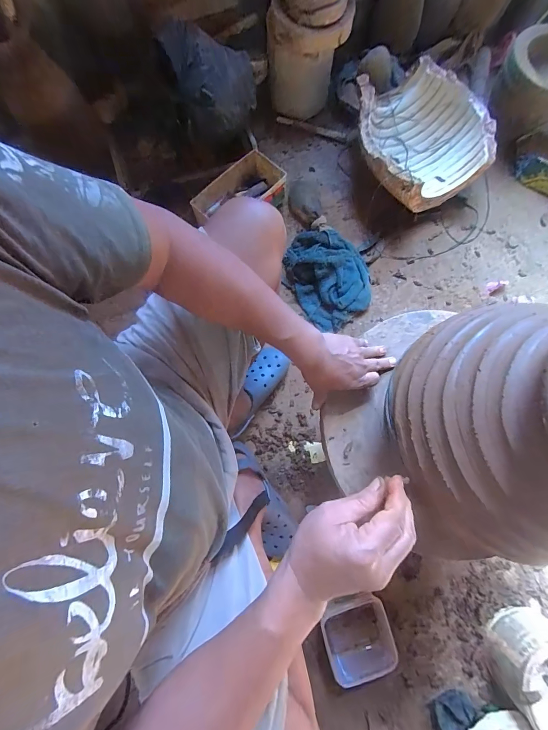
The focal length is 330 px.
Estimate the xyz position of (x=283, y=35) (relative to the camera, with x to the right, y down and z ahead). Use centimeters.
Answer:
(2.3, -79.0, 78.2)

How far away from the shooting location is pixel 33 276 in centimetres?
19.5

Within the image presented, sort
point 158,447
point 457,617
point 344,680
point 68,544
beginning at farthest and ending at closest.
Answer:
point 457,617
point 344,680
point 158,447
point 68,544

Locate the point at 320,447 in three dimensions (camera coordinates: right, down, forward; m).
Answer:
(0.112, 0.199, 0.784)

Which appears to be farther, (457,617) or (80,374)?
(457,617)

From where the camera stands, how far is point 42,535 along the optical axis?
175 millimetres

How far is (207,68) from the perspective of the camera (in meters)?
0.70

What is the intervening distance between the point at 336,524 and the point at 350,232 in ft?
2.62

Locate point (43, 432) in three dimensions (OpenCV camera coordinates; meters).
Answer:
(-0.124, 0.036, 0.176)

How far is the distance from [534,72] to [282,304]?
38.59 inches

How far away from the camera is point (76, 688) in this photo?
194 mm

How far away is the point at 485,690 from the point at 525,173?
1263 millimetres

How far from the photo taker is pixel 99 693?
0.21 m

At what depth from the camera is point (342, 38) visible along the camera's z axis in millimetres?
771

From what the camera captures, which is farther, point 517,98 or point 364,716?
point 517,98

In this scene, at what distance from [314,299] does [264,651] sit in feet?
2.35

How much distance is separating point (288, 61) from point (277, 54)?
0.03m

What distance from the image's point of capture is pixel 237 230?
1.605 feet

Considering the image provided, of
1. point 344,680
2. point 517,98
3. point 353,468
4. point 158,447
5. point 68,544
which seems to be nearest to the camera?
point 68,544

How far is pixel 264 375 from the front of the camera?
76.4 cm

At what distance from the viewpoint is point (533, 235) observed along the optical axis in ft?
3.00

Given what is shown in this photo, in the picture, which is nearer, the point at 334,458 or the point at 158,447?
the point at 158,447

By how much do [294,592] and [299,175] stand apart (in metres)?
0.97
